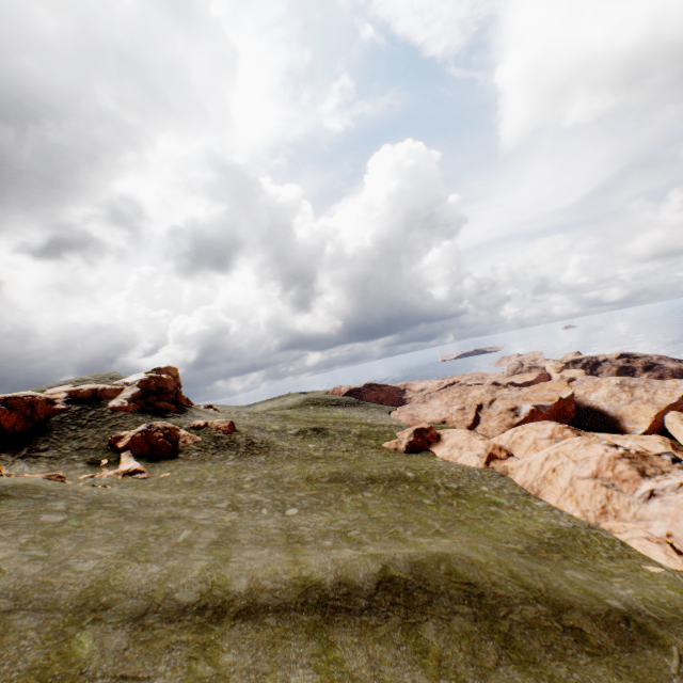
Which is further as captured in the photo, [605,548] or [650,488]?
[650,488]

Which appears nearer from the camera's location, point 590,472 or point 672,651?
point 672,651

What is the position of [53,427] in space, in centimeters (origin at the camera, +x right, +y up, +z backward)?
(-2937, -877, -3488)

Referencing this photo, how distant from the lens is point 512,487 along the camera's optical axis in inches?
1345

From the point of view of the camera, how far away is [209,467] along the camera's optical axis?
33219 millimetres

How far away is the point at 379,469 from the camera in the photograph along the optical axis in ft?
118

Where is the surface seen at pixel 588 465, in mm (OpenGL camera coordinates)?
(21567, -10854, -29812)

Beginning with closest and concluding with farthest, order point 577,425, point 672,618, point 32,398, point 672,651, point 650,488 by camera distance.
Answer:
point 672,651 → point 672,618 → point 650,488 → point 32,398 → point 577,425

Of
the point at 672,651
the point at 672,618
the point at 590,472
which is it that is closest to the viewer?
the point at 672,651

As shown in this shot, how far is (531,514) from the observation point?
1081 inches

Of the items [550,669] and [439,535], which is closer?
[550,669]

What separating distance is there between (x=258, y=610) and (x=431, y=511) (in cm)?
1945

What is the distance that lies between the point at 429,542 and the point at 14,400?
4147 cm

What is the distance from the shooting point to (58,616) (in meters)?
9.18

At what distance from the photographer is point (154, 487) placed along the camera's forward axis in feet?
89.1

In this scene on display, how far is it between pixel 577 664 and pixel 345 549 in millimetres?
9248

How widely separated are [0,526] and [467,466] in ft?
131

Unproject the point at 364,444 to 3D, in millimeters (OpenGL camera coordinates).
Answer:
(3374, -15144, -50219)

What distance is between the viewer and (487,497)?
101ft

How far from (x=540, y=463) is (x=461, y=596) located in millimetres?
25733

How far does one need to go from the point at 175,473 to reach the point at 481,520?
26301mm

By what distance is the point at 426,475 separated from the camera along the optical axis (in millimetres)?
35406

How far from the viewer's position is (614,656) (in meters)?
11.9
